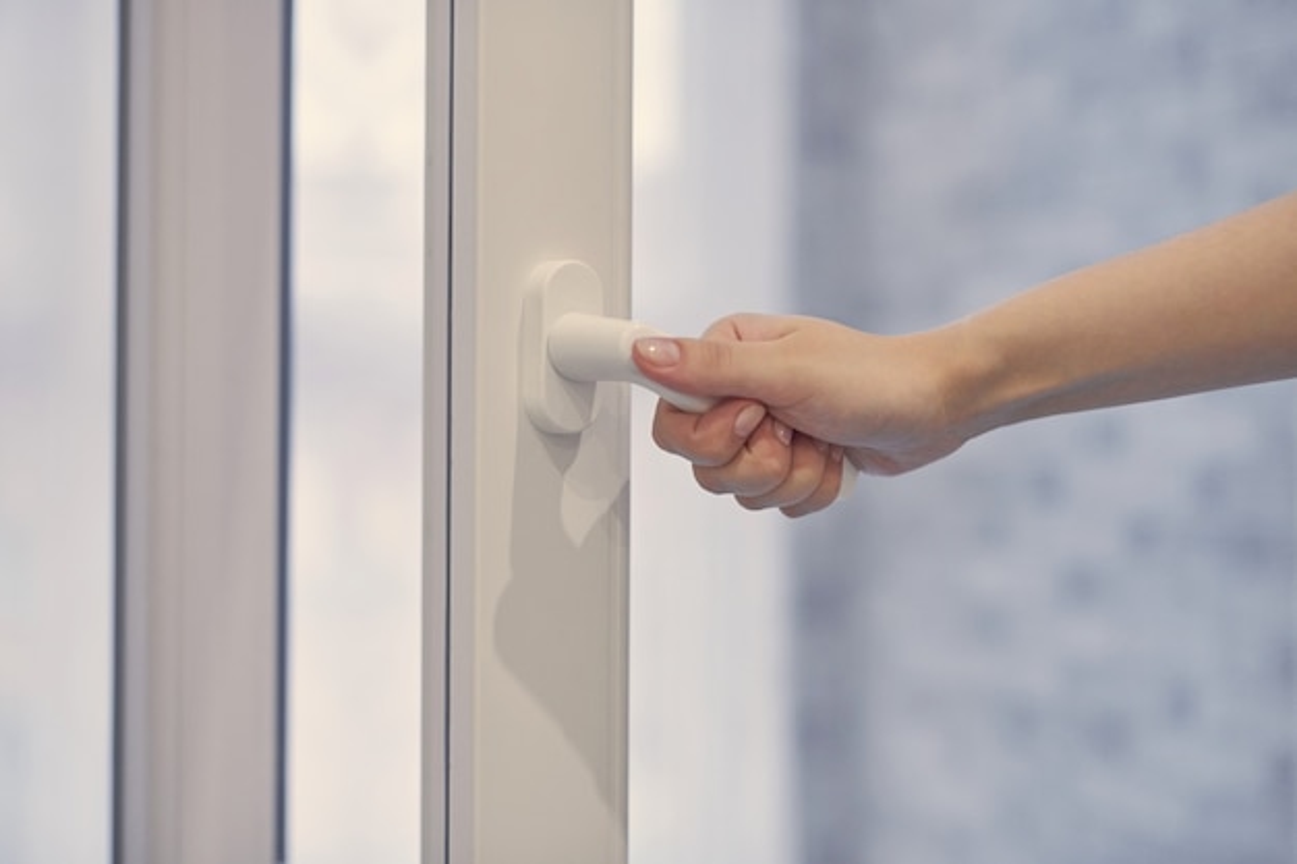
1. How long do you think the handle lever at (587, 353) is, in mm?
135
